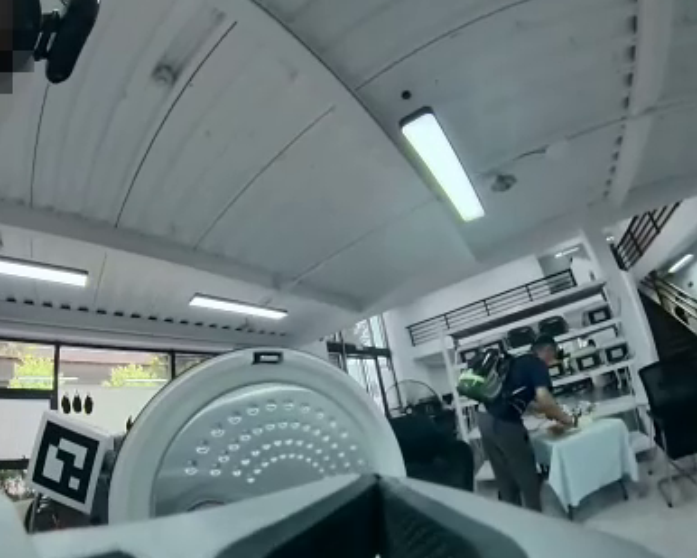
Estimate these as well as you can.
the spot at pixel (562, 517) depth from viewpoint	1.13 meters
larger camera distance the spot at pixel (139, 269) or the spot at pixel (464, 114)	the spot at pixel (139, 269)
Distance (the spot at pixel (464, 114), the spot at pixel (130, 309))	4.13 meters
the spot at pixel (578, 436) or the spot at pixel (280, 203) farther away	the spot at pixel (280, 203)
farther target (the spot at pixel (244, 329), the spot at pixel (130, 309))	the spot at pixel (244, 329)
Distance (the spot at pixel (139, 269), the spot at pixel (578, 436))	4.08 meters
